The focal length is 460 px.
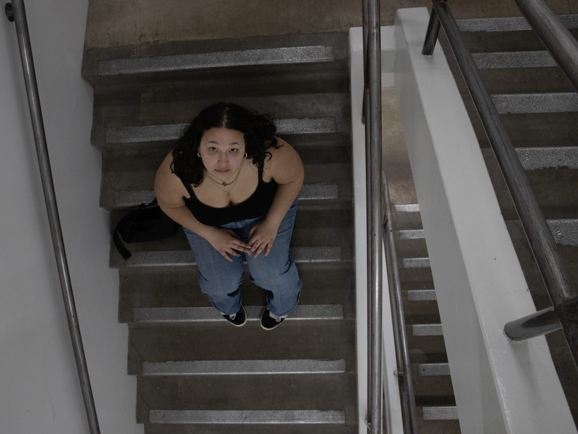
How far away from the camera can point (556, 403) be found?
1028 mm

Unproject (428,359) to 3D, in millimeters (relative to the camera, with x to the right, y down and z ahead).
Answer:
(871, 890, 2900)

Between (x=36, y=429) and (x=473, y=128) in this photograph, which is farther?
(x=36, y=429)

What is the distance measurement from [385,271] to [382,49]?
1.15 metres

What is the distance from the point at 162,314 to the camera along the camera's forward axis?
2.48 m

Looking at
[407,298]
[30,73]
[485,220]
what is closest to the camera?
[485,220]

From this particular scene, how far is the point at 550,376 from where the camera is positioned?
1053 millimetres

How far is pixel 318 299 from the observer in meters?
2.44

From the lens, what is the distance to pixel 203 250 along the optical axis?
213 centimetres

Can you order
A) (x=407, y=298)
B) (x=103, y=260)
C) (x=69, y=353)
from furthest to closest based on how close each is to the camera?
(x=407, y=298) > (x=103, y=260) > (x=69, y=353)

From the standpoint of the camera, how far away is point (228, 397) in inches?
103

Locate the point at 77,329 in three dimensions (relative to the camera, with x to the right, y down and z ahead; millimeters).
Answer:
(-838, 443, 1829)

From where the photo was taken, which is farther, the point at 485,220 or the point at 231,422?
the point at 231,422

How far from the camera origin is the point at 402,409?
6.51ft

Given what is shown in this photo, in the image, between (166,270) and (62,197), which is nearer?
(62,197)

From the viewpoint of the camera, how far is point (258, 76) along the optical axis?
2.34 metres

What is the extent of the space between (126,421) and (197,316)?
2.33ft

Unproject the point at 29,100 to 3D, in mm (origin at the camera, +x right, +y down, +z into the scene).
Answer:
(-958, -431, 1705)

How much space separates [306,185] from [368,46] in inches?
34.5

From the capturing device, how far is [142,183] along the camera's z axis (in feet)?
7.89

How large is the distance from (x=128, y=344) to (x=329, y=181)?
56.7 inches

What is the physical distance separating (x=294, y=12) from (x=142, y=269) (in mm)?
1579

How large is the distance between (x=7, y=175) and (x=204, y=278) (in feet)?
3.06
